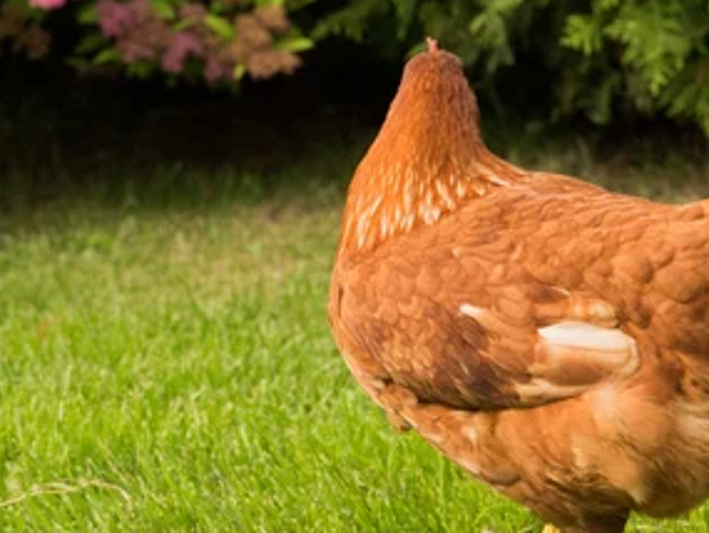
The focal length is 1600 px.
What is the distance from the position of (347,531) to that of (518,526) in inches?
13.9

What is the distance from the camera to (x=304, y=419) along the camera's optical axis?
395 cm

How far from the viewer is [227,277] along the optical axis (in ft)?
18.4

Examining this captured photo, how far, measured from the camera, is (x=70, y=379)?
14.3 ft

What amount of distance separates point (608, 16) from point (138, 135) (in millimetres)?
2511

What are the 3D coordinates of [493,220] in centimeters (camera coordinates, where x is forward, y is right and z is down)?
(283, 24, -8)

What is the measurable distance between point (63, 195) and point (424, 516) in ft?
13.2

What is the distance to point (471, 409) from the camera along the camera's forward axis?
2738mm

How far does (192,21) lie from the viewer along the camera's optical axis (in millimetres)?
6010

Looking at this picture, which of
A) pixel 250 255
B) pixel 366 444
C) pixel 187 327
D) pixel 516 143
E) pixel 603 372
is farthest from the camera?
pixel 516 143

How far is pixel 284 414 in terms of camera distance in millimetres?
3978

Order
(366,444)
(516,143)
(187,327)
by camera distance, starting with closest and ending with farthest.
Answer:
(366,444), (187,327), (516,143)

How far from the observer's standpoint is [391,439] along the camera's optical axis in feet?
12.3

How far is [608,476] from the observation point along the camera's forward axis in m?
2.57

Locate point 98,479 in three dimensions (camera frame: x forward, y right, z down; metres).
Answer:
(3.61, -0.59, 0.49)

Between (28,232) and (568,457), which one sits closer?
(568,457)

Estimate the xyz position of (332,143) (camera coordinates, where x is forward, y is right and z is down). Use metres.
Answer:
(7.55, -0.11, -0.58)

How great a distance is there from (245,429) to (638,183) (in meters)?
3.14

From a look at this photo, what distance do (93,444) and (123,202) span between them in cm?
315

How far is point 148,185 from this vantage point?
707 centimetres

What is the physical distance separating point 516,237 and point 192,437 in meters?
1.31

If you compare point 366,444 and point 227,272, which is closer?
point 366,444

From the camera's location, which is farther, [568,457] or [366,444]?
[366,444]
